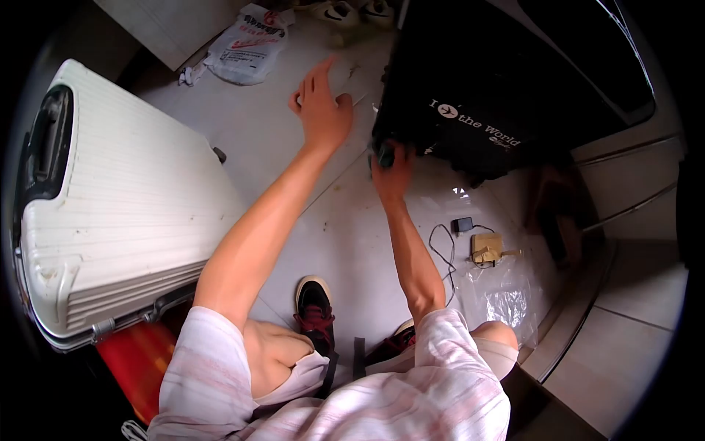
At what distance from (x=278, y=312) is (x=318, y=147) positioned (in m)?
0.58

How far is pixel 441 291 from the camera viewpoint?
0.40 meters

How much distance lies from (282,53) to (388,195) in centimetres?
68.9

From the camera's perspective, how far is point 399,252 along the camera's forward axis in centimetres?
45.2

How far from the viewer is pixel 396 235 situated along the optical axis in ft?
1.51

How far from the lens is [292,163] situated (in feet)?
0.94

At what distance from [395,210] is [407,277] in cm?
14.1

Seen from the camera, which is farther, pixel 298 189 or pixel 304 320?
pixel 304 320

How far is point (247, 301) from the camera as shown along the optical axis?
8.84 inches

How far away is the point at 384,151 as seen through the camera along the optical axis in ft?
1.43

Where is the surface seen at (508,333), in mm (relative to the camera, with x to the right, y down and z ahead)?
(266, 205, 273)

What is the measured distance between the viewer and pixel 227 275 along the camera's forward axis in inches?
8.13

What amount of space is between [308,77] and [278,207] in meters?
0.20

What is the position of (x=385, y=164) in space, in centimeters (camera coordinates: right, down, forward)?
(6.7, -9.7, 44.4)

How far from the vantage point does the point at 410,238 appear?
0.44 m

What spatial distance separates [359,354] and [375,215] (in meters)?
0.41

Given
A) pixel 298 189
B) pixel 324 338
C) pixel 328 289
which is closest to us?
pixel 298 189

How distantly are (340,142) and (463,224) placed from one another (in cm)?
51.5

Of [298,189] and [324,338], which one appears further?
[324,338]

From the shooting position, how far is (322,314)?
58.7 centimetres

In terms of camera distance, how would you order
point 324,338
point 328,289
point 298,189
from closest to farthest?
point 298,189 → point 324,338 → point 328,289

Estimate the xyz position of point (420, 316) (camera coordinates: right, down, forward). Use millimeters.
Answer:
(129, 196, 379)
